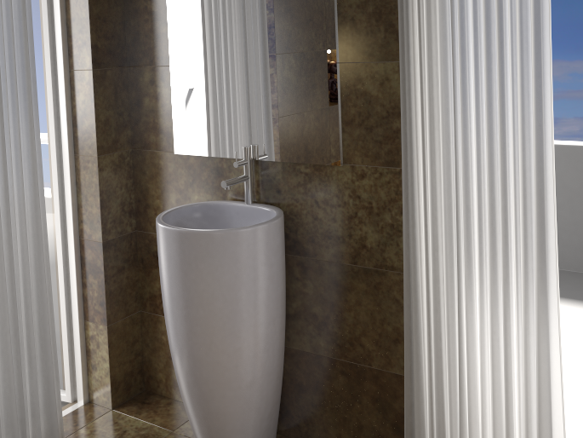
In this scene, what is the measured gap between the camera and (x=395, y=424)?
9.03 ft

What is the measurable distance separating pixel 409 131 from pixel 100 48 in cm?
133

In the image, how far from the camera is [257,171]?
2.82m

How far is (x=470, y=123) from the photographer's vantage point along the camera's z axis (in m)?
2.34

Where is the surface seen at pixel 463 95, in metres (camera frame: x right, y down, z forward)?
(0.53, -0.38, 2.29)

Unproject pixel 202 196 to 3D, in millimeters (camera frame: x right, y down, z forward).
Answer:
(-358, -92, 2987)

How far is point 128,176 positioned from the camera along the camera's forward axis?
3.15m

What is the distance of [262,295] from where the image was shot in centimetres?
258

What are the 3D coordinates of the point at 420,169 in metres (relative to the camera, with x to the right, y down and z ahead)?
(0.42, -0.17, 2.46)

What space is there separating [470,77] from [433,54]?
0.43ft

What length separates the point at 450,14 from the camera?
2278 mm

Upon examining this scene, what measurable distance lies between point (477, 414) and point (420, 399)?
0.18 meters

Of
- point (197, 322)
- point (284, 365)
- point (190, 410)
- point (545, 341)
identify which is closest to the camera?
point (545, 341)

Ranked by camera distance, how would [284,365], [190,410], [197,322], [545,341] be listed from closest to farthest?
1. [545,341]
2. [197,322]
3. [190,410]
4. [284,365]

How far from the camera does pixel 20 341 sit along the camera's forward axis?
273 cm

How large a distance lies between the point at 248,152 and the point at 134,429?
1212 millimetres

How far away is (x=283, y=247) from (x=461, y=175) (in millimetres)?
675

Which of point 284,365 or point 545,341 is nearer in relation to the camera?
point 545,341

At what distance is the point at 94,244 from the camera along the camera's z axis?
3090 mm

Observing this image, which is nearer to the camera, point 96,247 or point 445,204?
point 445,204

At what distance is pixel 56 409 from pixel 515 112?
1969 millimetres

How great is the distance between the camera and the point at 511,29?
2.18 meters

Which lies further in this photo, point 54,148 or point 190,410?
point 54,148
